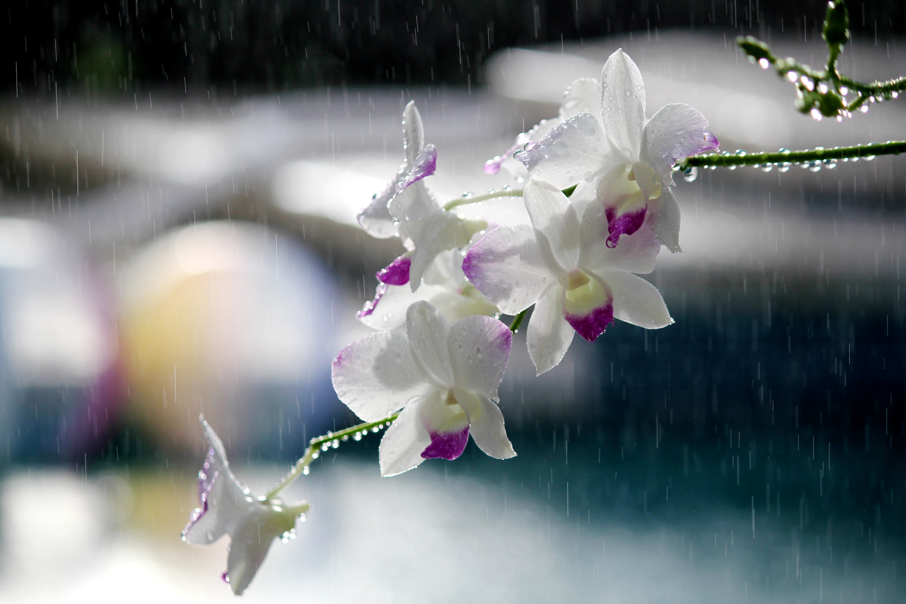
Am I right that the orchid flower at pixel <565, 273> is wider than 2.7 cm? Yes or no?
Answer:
yes
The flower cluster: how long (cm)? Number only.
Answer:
18.9
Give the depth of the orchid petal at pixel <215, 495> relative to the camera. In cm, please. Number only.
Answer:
36.7
